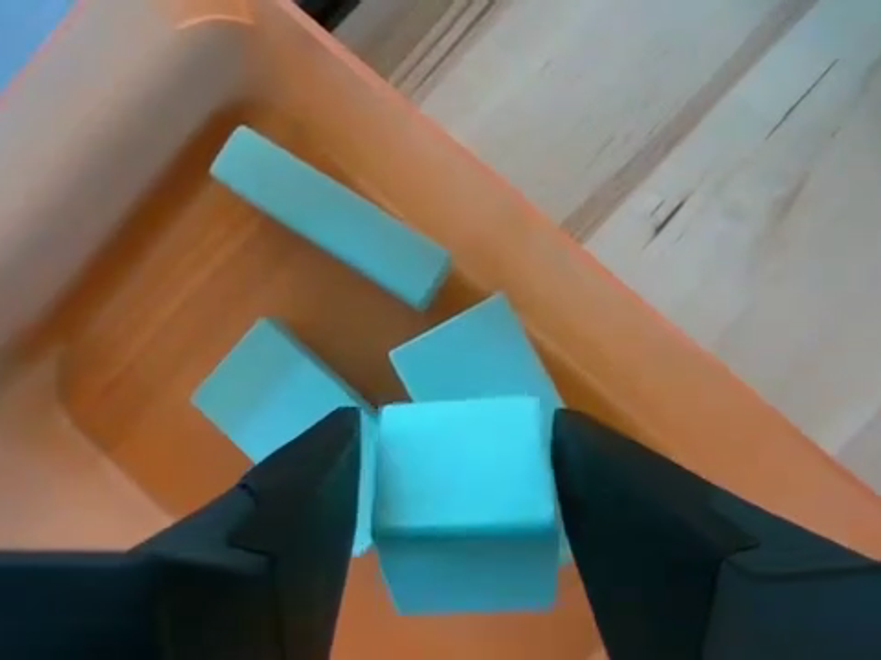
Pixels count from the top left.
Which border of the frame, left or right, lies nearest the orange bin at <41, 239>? left
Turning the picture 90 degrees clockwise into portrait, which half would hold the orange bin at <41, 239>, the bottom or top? top
